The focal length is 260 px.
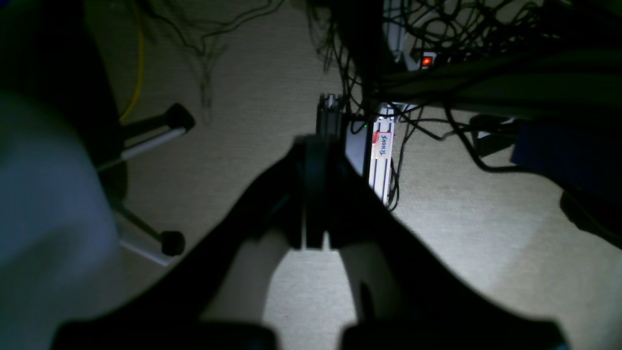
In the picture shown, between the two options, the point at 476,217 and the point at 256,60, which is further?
the point at 476,217

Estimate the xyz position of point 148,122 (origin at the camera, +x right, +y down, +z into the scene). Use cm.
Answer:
(-48.4, -16.0, 75.8)

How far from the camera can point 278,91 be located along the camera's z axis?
743 mm

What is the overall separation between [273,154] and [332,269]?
0.457 meters

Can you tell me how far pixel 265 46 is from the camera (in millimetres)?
710

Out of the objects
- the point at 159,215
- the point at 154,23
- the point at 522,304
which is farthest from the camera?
the point at 522,304

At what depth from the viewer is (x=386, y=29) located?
0.656m

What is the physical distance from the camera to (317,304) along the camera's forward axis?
0.975m

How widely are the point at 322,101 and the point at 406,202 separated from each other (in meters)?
0.427

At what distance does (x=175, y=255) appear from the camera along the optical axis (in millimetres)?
851

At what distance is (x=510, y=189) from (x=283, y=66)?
0.815 metres

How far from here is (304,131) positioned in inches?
30.58

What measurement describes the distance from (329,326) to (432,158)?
0.724 metres

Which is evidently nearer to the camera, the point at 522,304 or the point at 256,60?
the point at 256,60

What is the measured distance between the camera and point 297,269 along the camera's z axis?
0.931 metres

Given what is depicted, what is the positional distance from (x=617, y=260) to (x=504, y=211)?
0.518m

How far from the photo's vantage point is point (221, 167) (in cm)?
80.4

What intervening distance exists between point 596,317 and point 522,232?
56.0 centimetres

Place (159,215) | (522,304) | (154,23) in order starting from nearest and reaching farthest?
(154,23), (159,215), (522,304)

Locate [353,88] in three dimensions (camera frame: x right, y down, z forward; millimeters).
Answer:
(105, -249, 738)

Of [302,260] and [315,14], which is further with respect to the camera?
[302,260]

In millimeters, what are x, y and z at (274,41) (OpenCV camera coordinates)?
(-112, -367, 706)

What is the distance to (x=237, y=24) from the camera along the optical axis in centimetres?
69.3
